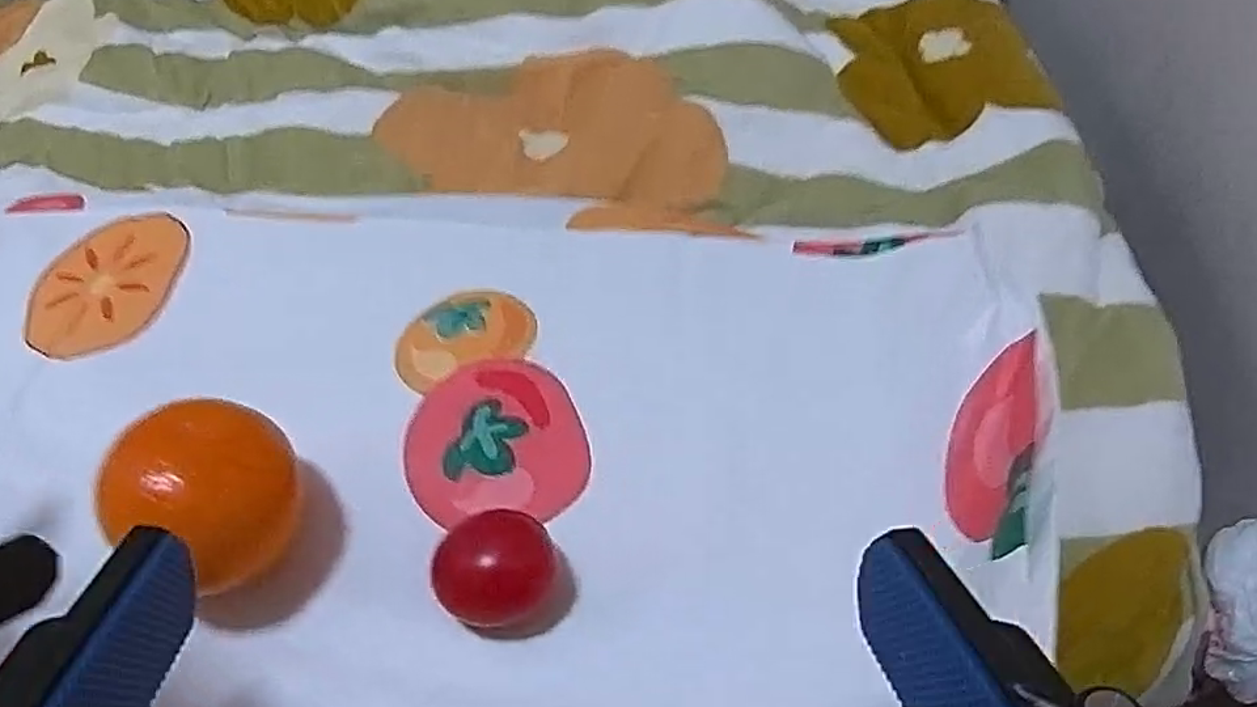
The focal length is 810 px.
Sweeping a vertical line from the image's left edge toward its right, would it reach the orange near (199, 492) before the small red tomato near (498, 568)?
Yes
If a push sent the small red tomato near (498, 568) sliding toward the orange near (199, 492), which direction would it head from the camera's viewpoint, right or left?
Left
